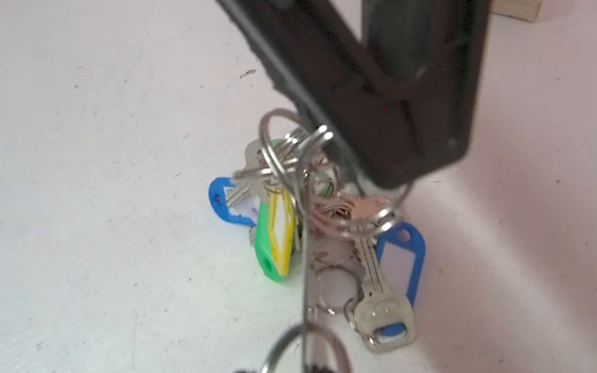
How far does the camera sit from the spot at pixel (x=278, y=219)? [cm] Around 21.7 centimeters
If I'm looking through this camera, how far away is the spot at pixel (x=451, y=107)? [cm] Around 7.6 centimeters
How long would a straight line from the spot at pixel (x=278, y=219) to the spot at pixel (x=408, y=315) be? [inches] Around 2.7 inches
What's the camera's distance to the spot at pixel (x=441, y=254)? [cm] Around 25.1 centimeters
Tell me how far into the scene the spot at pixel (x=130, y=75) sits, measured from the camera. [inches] Around 12.6 inches
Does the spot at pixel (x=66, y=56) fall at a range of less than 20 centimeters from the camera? Nope
